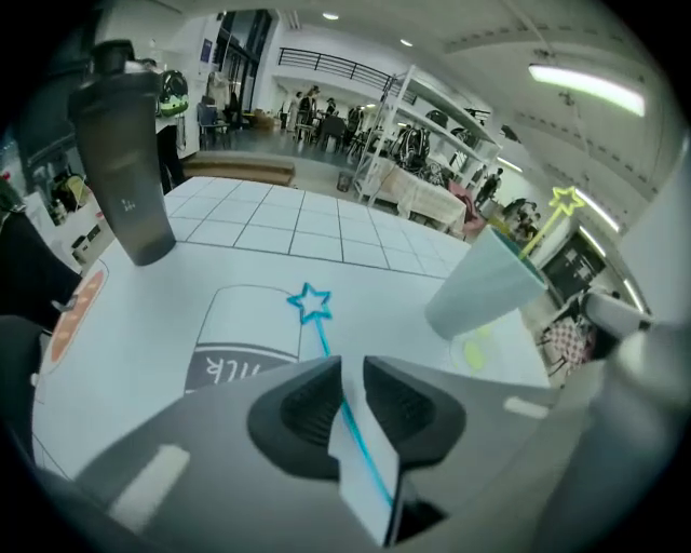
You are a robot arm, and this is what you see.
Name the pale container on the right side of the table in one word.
Cup

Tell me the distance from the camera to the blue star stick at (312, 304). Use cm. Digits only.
15.5

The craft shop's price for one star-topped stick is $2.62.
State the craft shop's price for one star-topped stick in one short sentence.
One star-topped stick costs $2.62.

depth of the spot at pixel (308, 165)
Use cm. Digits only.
229.8

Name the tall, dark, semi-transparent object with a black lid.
a shaker bottle

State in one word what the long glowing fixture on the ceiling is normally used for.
Lighting

